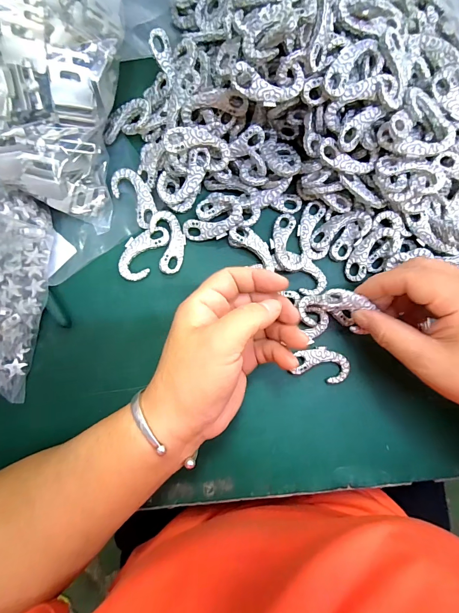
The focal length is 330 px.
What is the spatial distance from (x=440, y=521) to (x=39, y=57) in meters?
0.555

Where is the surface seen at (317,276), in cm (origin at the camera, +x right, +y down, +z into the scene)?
(7.3, -2.5, 26.7)

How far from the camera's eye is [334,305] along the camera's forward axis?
9.37 inches

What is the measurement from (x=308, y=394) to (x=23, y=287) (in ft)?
0.763

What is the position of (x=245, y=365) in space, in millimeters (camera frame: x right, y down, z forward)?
(12, 43, 235)

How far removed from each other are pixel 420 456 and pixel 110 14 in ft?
1.298

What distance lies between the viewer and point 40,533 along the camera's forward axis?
184 millimetres

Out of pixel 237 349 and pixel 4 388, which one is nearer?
pixel 237 349

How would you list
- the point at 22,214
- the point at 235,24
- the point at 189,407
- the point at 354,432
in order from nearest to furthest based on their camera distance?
the point at 189,407 → the point at 235,24 → the point at 22,214 → the point at 354,432

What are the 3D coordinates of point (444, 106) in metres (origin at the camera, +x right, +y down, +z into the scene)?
(0.157, -0.145, 0.237)

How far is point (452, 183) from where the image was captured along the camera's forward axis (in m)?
0.258

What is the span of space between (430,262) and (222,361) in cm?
15.2

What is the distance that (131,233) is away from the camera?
0.264m

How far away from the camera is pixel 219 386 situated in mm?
183

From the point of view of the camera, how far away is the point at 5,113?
0.197 m

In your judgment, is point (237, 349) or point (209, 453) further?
point (209, 453)

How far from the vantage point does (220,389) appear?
184 mm

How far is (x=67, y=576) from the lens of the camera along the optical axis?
7.86 inches

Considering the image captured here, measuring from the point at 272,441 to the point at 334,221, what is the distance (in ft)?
0.605

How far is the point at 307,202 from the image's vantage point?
27.4 centimetres

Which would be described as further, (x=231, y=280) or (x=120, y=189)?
(x=120, y=189)

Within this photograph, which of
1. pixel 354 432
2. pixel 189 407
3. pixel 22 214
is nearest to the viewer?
pixel 189 407

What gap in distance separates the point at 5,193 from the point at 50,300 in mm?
82
